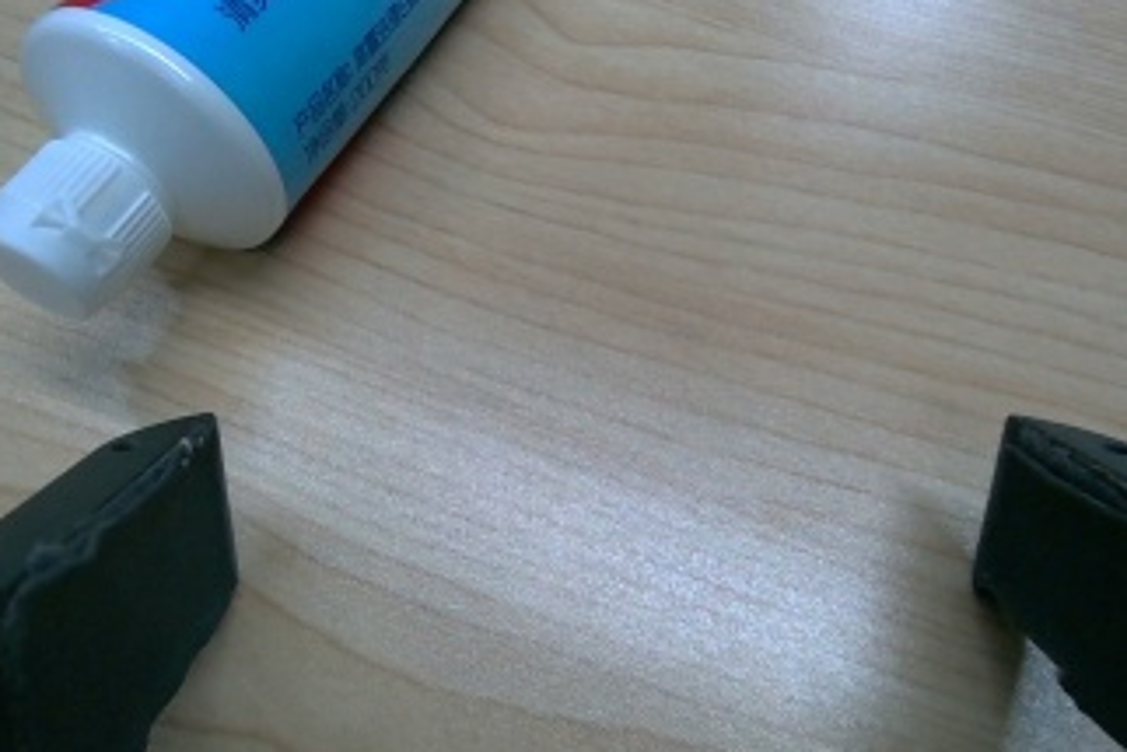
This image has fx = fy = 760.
> What gripper opening do I need for the white cap located at [75, 222]? [inches]
0.8 inches
> How far into the scene is the white cap located at [75, 222], counting from the camera? [inches]
3.6 inches
